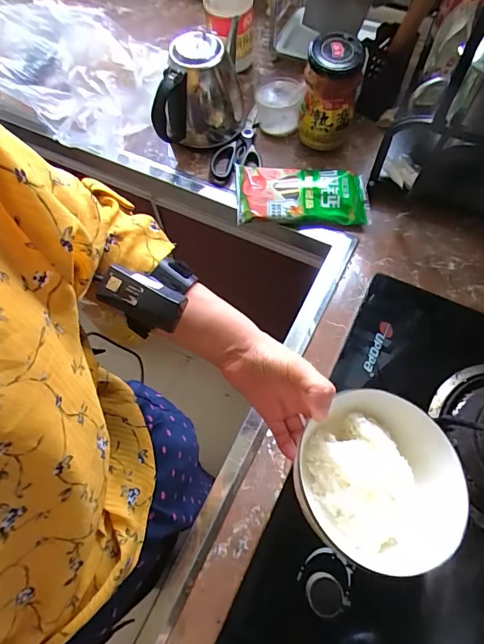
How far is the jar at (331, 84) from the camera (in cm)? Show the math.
Opposite edges: (339, 33), (322, 150)
Physical size ≈ 18.9 cm
Size in the image = √((339 - 322)² + (150 - 33)²) = 118 px
Focal length ≈ 410 px
Distance = focal length · physical size / size in the image = 410 · 18.9 / 118 = 65.7 cm
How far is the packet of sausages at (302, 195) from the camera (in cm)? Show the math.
Opposite edges: (236, 194), (367, 198)
Physical size ≈ 21.2 cm
Size in the image = √((367 - 236)² + (198 - 194)²) = 131 px
Distance = focal length · physical size / size in the image = 410 · 21.2 / 131 = 66.4 cm
